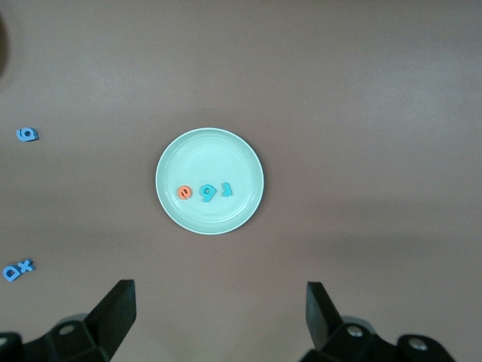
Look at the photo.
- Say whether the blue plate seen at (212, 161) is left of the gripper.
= Yep
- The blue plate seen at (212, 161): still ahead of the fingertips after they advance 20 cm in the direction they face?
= Yep
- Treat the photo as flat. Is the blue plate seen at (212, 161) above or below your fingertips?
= Above
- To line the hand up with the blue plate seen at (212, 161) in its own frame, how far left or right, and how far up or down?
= Left 4.4 cm, then up 5.3 cm
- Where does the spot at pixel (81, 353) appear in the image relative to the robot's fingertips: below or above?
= Below
